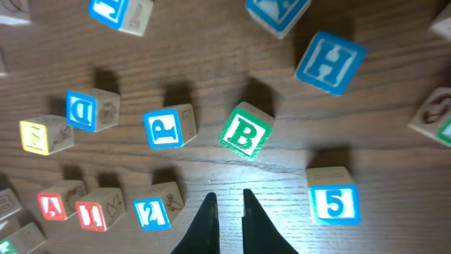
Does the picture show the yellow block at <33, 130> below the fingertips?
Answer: no
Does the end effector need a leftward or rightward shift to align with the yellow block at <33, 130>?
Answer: left
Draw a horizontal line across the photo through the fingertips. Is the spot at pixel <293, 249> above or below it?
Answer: below
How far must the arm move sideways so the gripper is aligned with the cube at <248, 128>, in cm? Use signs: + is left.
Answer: -1.7
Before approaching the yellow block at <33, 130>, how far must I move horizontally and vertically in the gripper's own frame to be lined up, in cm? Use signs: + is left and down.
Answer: (17.8, 2.1)
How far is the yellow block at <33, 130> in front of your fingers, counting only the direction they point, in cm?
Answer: 11.7
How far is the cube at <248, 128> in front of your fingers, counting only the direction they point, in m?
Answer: 0.072
